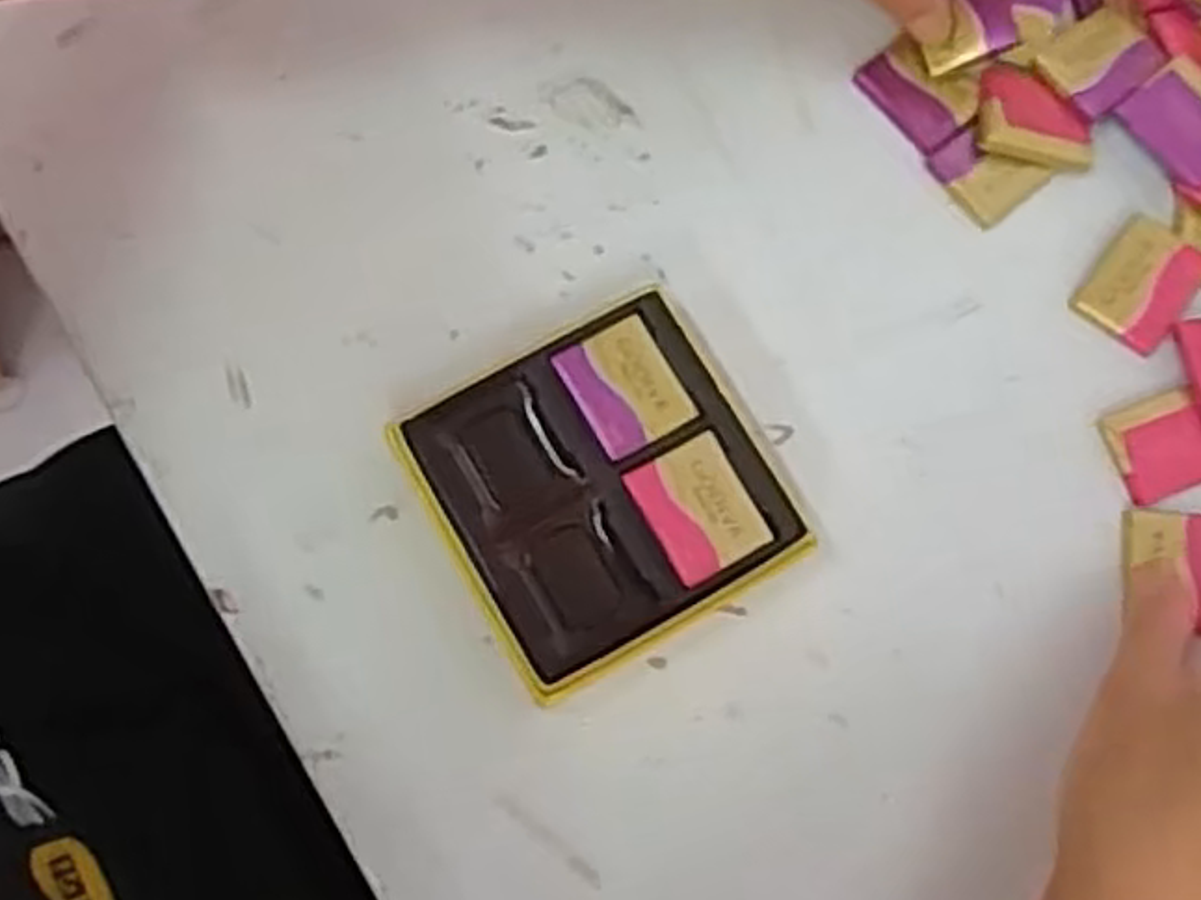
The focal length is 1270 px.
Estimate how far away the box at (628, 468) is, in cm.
39.7
